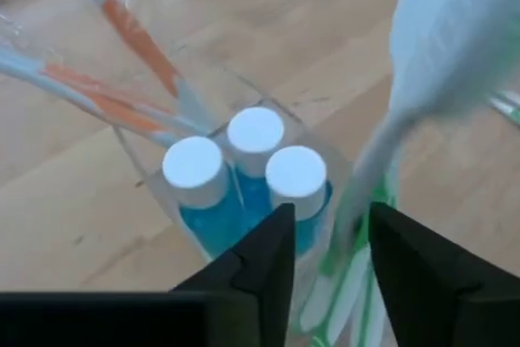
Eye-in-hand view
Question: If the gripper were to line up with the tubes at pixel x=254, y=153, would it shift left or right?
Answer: left

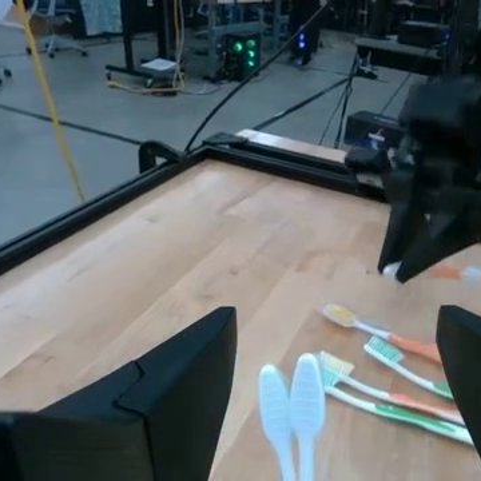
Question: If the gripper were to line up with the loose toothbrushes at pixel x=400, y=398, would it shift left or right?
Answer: right

